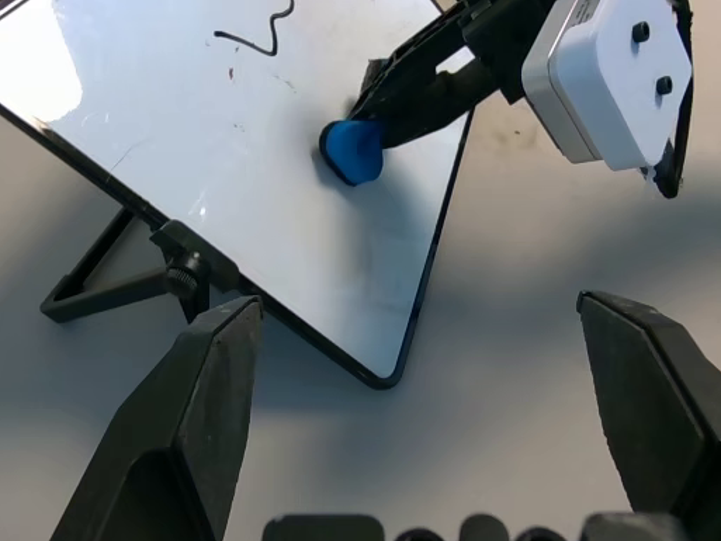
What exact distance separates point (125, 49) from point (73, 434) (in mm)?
151

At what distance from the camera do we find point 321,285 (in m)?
0.239

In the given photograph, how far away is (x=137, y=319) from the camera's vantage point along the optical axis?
10.21 inches

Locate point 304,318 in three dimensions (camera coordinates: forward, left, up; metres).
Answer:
(0.227, 0.023, -0.020)

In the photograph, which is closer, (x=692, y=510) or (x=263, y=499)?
(x=692, y=510)

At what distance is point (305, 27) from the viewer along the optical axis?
0.949 ft

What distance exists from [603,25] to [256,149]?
14.3cm

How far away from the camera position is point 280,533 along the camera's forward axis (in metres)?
0.060

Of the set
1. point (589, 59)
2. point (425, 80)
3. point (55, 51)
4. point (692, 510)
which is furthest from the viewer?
point (425, 80)

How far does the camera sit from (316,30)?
295mm

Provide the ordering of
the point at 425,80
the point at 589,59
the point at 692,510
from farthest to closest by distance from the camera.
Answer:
the point at 425,80 > the point at 589,59 > the point at 692,510

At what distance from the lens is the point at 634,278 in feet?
0.980

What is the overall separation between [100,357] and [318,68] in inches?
6.83

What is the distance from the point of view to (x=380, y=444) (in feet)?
0.757

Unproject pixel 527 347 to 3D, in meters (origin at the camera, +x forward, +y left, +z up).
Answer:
(0.267, -0.081, -0.038)

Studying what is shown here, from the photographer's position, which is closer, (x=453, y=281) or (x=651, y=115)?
(x=651, y=115)

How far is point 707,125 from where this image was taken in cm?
39.6

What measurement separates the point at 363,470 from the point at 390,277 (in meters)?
0.092

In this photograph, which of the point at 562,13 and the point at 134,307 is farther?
the point at 134,307

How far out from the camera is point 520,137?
37.3cm

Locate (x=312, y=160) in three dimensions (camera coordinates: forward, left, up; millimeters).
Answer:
(262, 22, 51)

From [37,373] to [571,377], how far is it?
0.239 meters

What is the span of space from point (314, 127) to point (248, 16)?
5.8 centimetres
